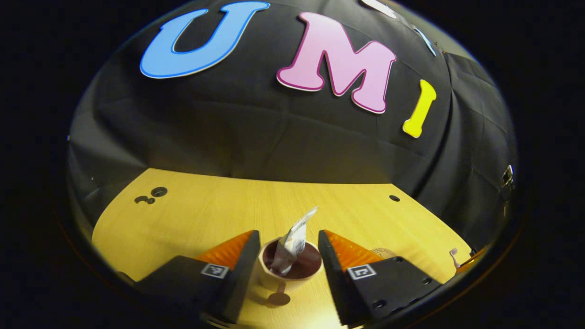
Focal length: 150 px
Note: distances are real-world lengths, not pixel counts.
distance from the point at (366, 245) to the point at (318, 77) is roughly 0.47 m
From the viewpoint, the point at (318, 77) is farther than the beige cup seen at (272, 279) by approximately 0.19 m.
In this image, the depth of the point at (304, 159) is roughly 0.45 m.
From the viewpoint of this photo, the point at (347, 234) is 0.30 m away.
